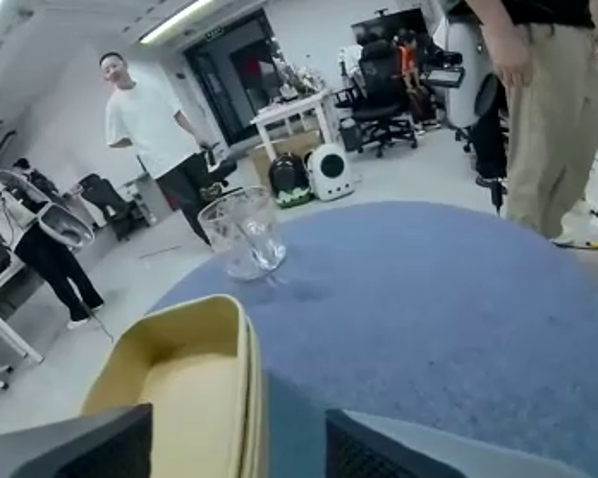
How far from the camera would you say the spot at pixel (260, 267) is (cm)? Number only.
29.8
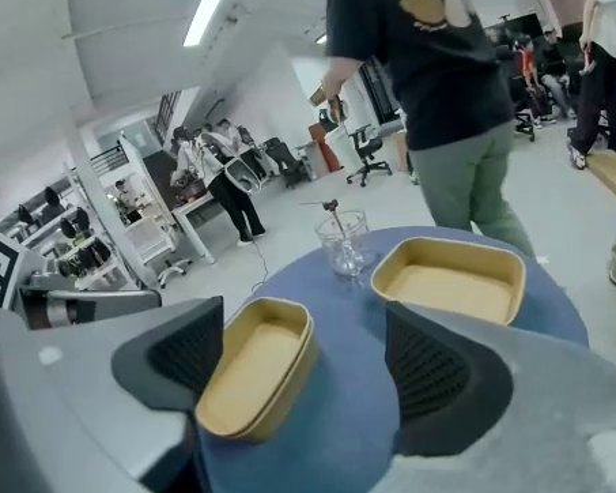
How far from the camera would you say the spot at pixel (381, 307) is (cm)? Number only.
27.6
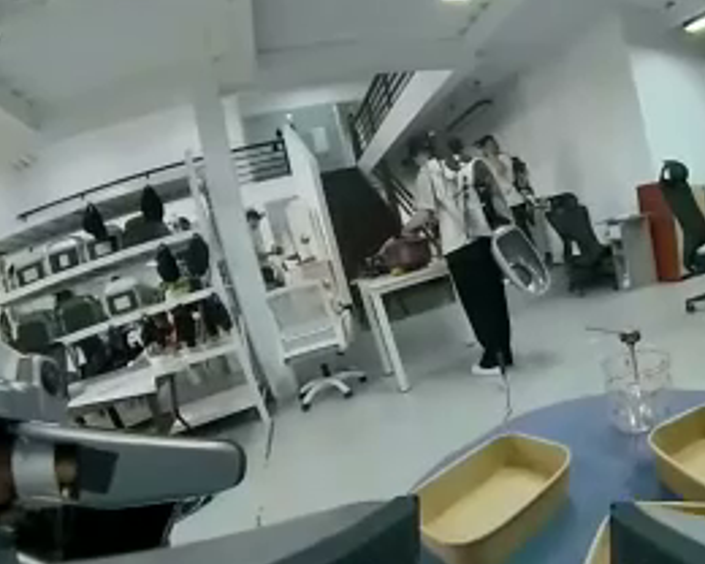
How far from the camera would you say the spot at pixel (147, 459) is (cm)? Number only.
18.2
